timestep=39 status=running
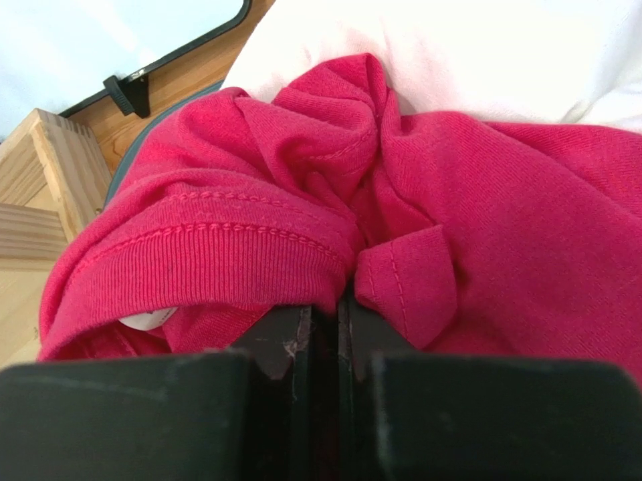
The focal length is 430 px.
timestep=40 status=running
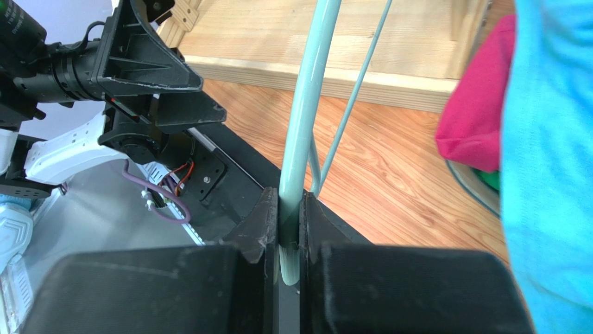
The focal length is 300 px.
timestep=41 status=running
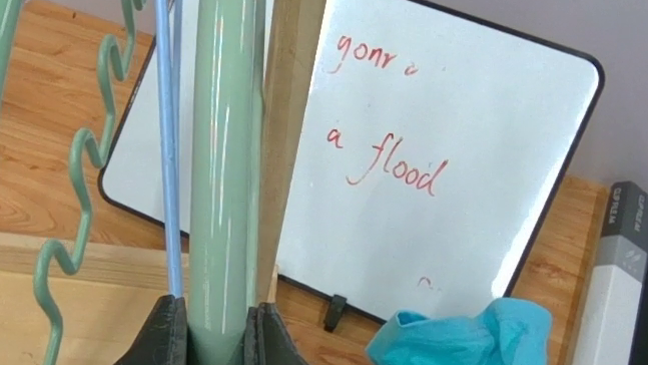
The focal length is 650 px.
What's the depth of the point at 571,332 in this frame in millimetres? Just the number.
677

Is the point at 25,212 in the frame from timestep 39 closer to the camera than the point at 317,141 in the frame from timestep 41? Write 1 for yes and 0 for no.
1

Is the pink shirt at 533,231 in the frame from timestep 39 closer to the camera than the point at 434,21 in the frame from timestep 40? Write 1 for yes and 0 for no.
1

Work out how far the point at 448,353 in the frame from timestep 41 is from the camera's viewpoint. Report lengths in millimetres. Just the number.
475

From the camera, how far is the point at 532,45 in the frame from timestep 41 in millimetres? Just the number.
640

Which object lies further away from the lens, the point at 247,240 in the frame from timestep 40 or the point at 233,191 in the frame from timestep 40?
point at 233,191 in the frame from timestep 40

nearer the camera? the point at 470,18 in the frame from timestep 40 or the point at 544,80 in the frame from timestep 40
point at 544,80 in the frame from timestep 40

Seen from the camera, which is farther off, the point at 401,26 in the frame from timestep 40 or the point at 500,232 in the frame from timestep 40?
point at 401,26 in the frame from timestep 40

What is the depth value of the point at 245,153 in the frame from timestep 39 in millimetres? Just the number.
138

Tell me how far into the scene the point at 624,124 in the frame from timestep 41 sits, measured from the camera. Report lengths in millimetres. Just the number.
755

